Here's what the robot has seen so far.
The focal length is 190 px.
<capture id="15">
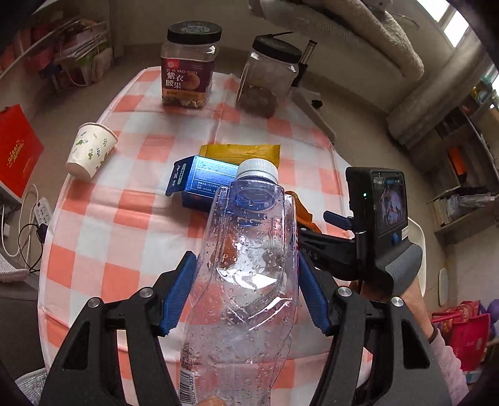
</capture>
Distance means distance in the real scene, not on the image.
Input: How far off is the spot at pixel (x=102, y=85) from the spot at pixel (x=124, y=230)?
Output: About 102.8 cm.
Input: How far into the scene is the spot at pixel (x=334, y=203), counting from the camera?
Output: About 34.3 cm.
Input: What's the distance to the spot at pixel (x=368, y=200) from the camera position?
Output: About 13.9 cm.
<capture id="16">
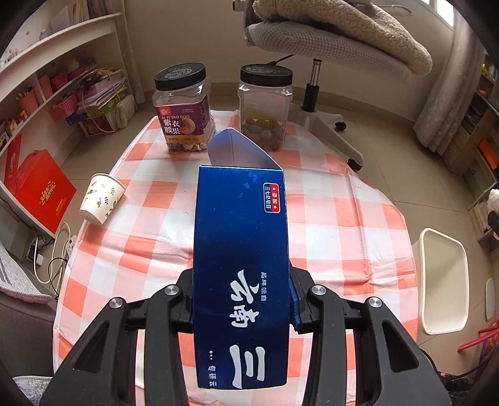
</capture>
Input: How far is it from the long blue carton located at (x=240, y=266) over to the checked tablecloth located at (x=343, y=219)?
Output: About 27.8 cm.
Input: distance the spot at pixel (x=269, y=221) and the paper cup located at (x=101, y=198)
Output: About 32.4 cm.
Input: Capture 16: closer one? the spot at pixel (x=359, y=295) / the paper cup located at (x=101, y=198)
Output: The spot at pixel (x=359, y=295).
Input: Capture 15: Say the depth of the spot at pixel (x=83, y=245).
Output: About 20.5 cm.
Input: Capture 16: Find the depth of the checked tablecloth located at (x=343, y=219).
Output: About 29.6 cm.
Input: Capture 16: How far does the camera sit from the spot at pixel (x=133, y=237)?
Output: About 27.7 cm.
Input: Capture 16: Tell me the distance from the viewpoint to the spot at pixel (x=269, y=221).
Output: About 8.0 cm.
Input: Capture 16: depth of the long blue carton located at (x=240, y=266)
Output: About 7.5 cm.
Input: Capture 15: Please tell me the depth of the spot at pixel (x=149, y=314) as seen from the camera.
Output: About 6.2 cm.
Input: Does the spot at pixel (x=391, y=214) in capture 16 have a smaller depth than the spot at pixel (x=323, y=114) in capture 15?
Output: Yes.
